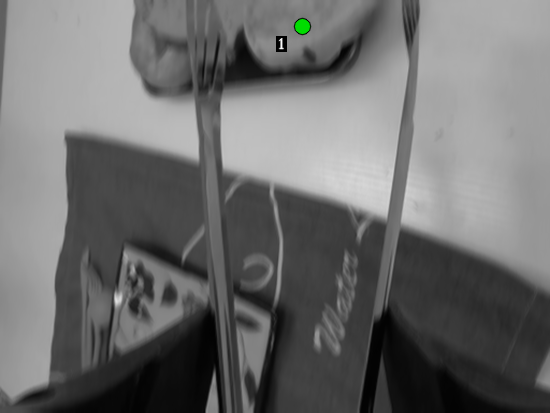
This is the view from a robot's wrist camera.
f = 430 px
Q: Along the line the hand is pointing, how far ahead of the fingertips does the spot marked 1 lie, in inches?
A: 8.0
